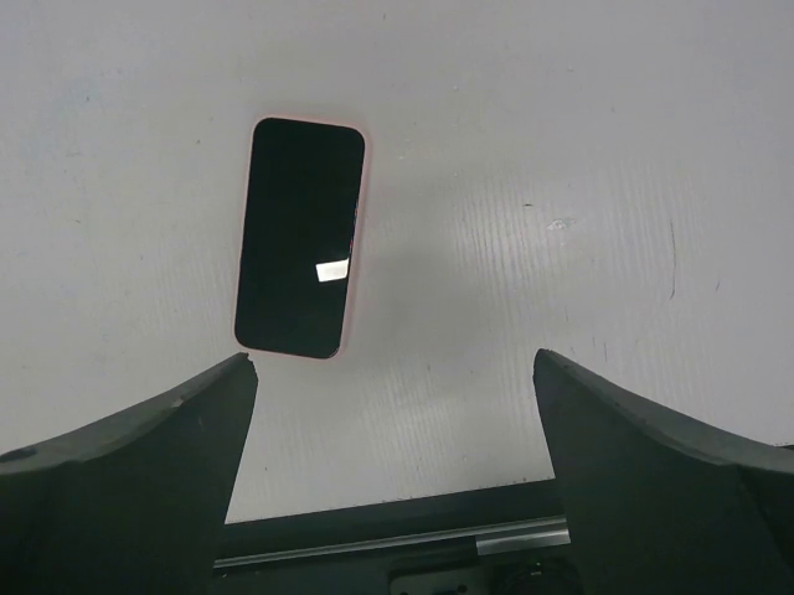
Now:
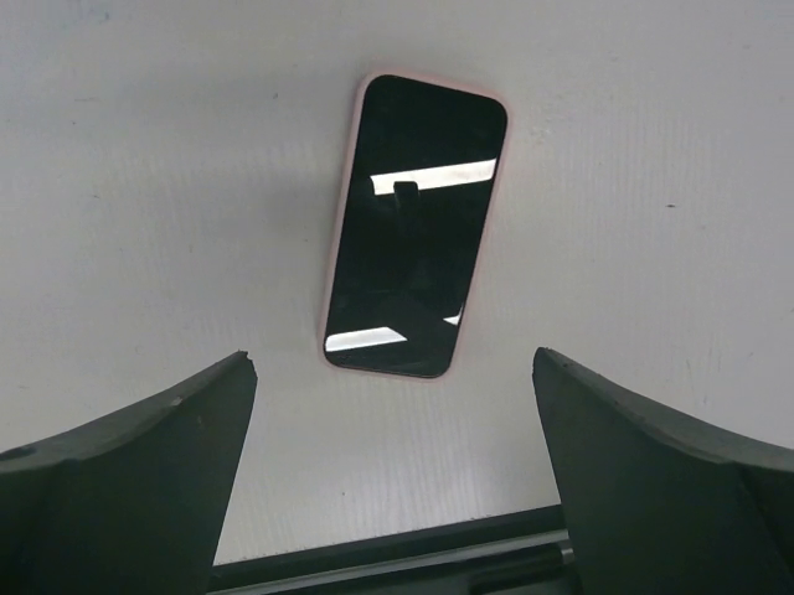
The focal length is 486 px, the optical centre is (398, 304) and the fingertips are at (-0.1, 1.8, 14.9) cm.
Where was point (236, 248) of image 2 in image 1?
[174, 256]
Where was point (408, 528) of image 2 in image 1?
[324, 507]
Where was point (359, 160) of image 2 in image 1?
[253, 184]
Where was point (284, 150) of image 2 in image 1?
[206, 181]
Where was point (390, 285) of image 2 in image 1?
[284, 280]
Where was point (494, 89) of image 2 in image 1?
[357, 121]
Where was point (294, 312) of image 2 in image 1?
[218, 303]
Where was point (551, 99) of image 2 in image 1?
[407, 126]
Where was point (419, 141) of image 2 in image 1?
[297, 167]
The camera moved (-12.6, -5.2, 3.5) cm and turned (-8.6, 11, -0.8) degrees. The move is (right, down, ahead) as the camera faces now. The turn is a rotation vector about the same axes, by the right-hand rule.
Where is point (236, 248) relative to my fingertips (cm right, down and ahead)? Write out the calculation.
Match in image 1: (174, 256)
Lens distortion: small
With the camera's turn undone = (174, 256) rotated by (8.6, -11, 0.8) degrees = (40, 165)
Parallax in x = 40 - 236 = -196 px
Pixels from centre = 40 - 398 = -358 px
Depth = (focal length · move right - pixels from centre · move ahead) / parallax = (486 · (-12.6) - (-358) · 3.5) / (-196) = (-6123.6 - (-1253)) / (-196) = -4870.6 / (-196) = 24.9 cm
Right of the camera = (x - centre x) · depth / focal length = (236 - 398) · 24.9 / 486 = -8.3 cm
Down from the camera = (y - centre y) · depth / focal length = (248 - 304) · 24.9 / 486 = -2.9 cm
Offset = (right, down, depth) - fingertips = (-8.3, -2.9, 24.9) - (-0.1, 1.8, 14.9) = (-8.2, -4.7, 10.0) cm
Would closing now pinch that exact spot? no
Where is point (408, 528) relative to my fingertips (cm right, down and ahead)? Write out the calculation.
Match in image 1: (324, 507)
Lens distortion: small
With the camera's turn undone = (324, 507) rotated by (8.6, -11, 0.8) degrees = (228, 432)
Parallax in x = 228 - 408 = -180 px
Pixels from centre = 228 - 398 = -170 px
Depth = (focal length · move right - pixels from centre · move ahead) / parallax = (486 · (-12.6) - (-170) · 3.5) / (-180) = (-6123.6 - (-595)) / (-180) = -5528.6 / (-180) = 30.7 cm
Right of the camera ≈ 0.6 cm
Down from the camera ≈ 14.3 cm
Offset = (right, down, depth) - fingertips = (0.6, 14.3, 30.7) - (-0.1, 1.8, 14.9) = (0.7, 12.5, 15.8) cm
Would closing now pinch that exact spot? no
